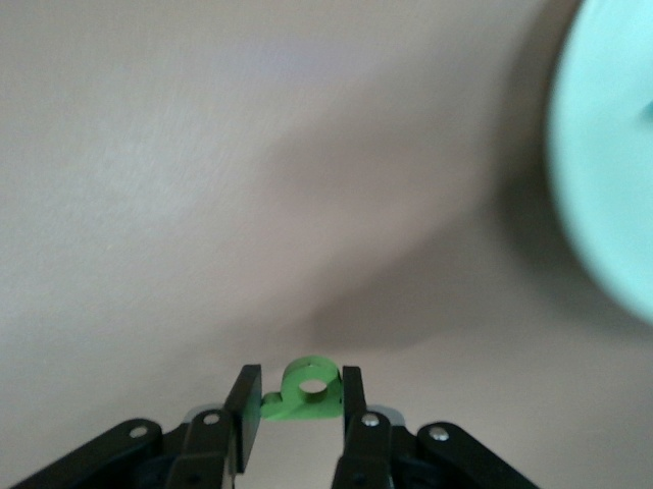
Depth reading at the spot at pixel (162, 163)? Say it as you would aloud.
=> eighteen centimetres
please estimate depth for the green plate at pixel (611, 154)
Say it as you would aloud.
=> seventeen centimetres
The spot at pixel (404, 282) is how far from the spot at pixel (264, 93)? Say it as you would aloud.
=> eleven centimetres
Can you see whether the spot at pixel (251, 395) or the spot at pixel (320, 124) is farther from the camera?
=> the spot at pixel (320, 124)
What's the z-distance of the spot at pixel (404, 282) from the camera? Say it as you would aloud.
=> nineteen centimetres
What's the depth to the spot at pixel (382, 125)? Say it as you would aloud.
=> eighteen centimetres
